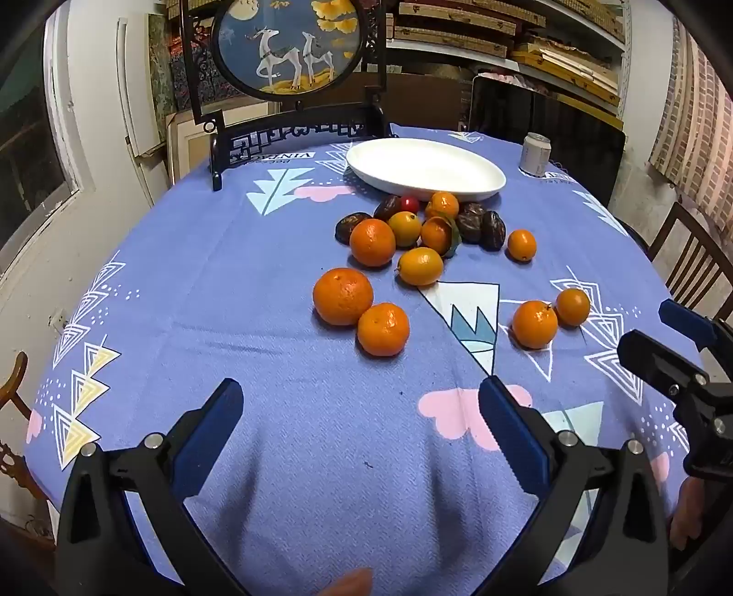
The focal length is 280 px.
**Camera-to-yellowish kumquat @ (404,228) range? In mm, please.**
277 mm.

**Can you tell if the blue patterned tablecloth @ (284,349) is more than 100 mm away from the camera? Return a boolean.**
True

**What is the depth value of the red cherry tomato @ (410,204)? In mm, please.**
319 mm.

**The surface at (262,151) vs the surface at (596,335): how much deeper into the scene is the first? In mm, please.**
276 mm.

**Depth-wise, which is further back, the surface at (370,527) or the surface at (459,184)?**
The surface at (459,184).

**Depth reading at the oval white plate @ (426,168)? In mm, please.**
448 mm.

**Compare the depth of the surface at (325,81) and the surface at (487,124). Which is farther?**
The surface at (487,124).

